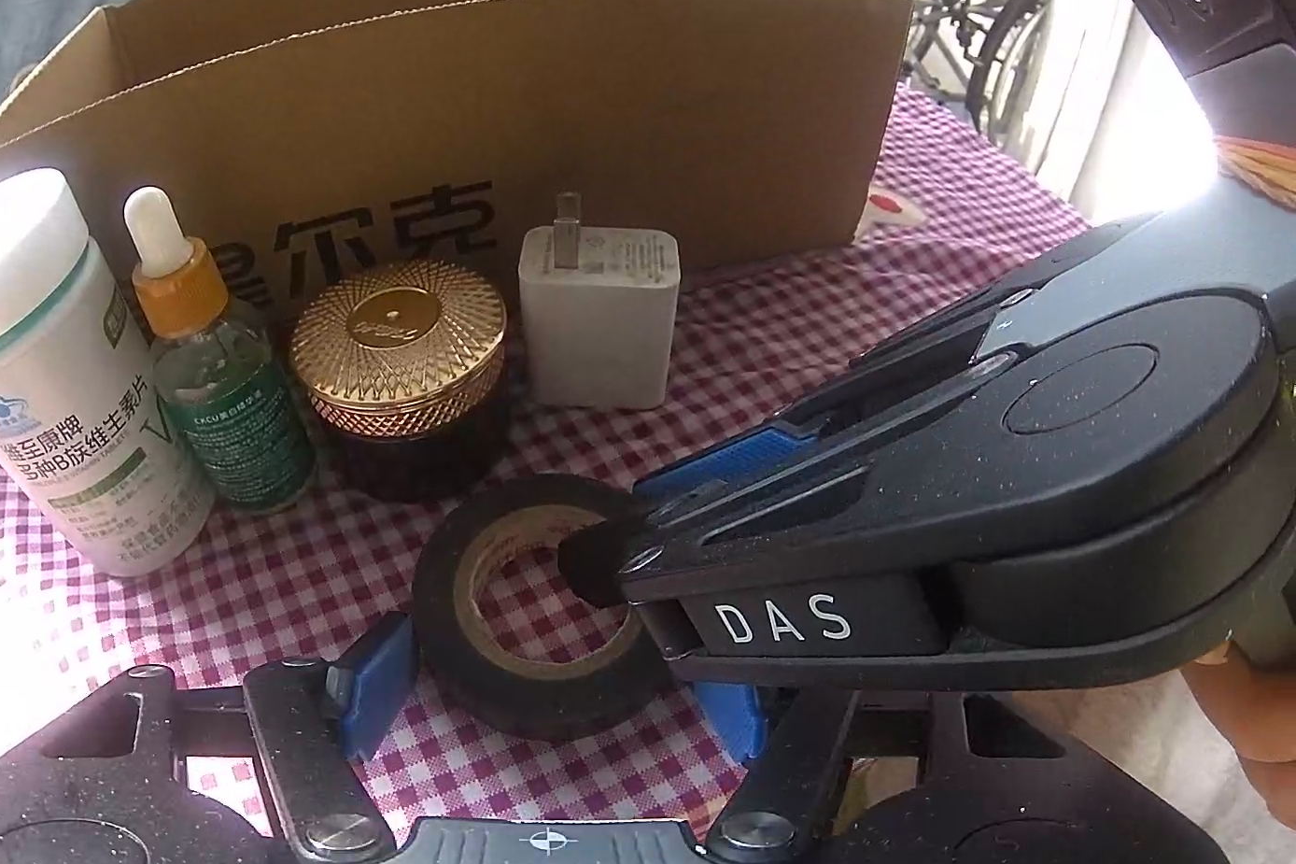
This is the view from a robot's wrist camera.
A hand reaching in from which edge of the photo is less likely to knock the cardboard box seen at (339,104), left or right? Return JSON. Answer: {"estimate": "right"}
Which image half, right or left, should the arm drop a lid in so it is on the other side from the gold-lidded jar? Return JSON. Answer: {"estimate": "right"}
